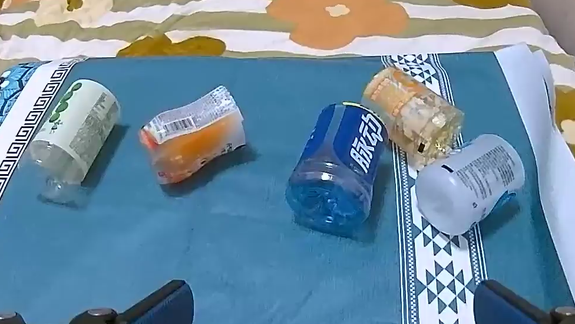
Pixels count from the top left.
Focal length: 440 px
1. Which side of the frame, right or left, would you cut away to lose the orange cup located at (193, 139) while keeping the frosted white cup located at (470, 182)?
Left
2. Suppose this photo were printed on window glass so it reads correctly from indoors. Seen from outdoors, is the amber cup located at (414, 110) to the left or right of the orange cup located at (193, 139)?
Left
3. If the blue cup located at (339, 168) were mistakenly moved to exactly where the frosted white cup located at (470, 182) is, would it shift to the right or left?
Right
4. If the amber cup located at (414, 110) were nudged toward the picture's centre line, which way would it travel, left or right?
Left
